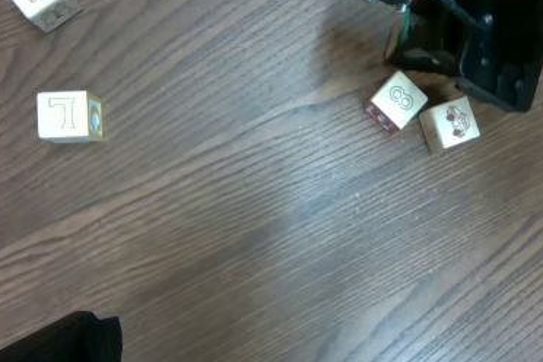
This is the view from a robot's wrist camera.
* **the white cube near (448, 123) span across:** 3.7 cm
